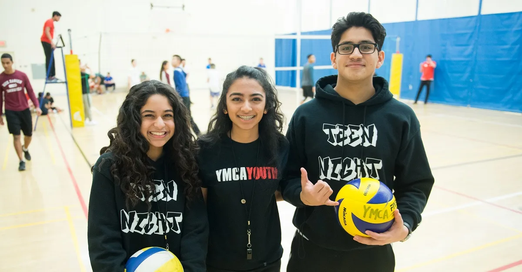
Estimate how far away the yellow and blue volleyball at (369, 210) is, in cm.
162.5
